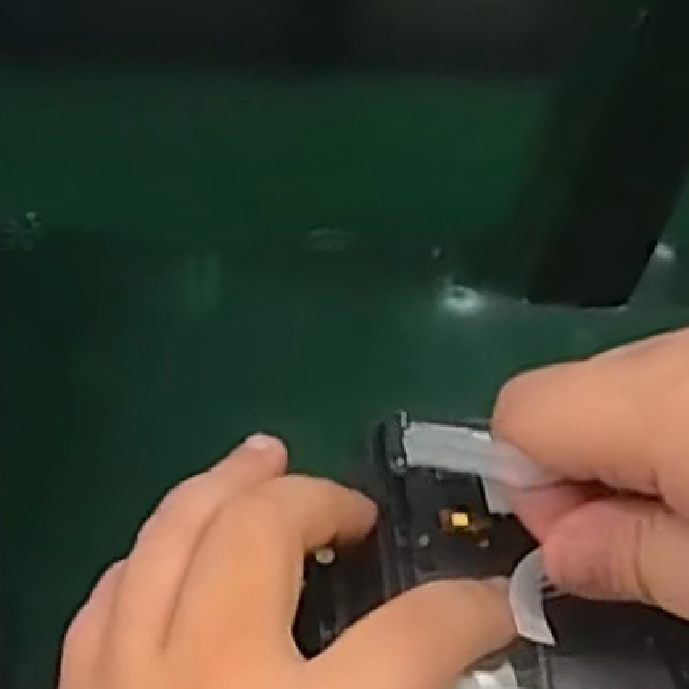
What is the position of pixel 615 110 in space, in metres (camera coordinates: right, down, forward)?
(0.084, -0.073, 0.357)

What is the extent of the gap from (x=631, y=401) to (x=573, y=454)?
0.017 meters

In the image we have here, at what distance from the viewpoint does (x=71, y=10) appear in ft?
1.970

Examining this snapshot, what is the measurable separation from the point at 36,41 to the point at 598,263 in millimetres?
345

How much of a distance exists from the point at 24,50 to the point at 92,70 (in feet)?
0.128

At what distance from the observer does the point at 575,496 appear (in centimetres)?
23.8

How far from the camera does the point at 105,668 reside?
0.724 ft

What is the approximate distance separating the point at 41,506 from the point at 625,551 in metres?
0.194

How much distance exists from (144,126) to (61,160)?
5.5 centimetres

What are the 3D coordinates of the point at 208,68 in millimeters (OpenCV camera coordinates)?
(-79, -160, 638)

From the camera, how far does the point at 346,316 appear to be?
16.03 inches

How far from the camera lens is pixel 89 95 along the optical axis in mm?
602

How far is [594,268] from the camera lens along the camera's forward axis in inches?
15.91

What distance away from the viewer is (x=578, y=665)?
24.9cm

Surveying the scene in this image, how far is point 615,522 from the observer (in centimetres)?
23.2

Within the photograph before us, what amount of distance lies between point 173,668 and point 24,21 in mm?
463

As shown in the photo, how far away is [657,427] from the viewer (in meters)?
0.215

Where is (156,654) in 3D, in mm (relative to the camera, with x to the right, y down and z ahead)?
(-37, 61, 217)
